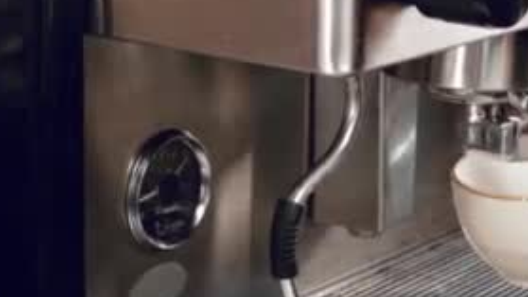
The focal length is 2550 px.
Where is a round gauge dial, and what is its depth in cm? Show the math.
Position in the image: (167, 190)
Edges: (156, 248), (178, 131)
Size in the image = sqrt((178 - 156)**2 + (248 - 131)**2) = 119 px
Real size ~ 6.7 cm
Distance = focal length * real size / size in the image = 2550 * 6.7 / 119 = 143.6 cm
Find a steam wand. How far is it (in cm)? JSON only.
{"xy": [290, 244], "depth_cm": 137.4}
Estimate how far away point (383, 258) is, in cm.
163.4
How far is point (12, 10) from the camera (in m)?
1.320
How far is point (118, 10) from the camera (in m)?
1.316
